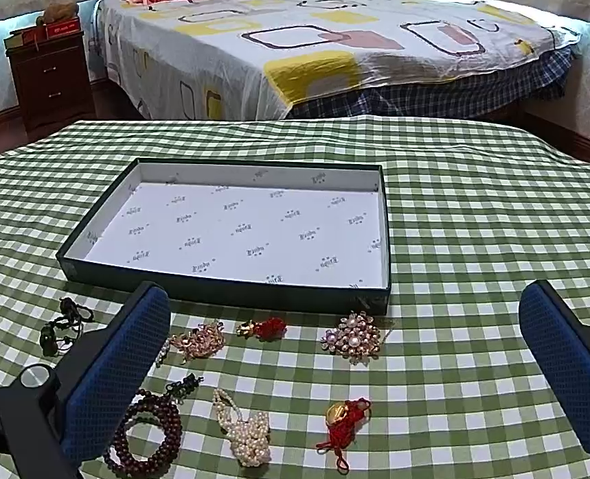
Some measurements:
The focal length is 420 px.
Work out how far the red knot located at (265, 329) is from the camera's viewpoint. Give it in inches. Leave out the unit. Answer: 13.9
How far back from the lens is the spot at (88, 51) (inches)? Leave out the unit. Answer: 86.3
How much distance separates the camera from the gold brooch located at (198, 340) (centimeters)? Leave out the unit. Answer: 35.2
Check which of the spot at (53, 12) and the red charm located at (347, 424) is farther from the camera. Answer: spot at (53, 12)
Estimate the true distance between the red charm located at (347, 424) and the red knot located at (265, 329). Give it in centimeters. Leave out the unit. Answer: 11.0
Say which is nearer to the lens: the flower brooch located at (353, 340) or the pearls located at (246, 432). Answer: pearls
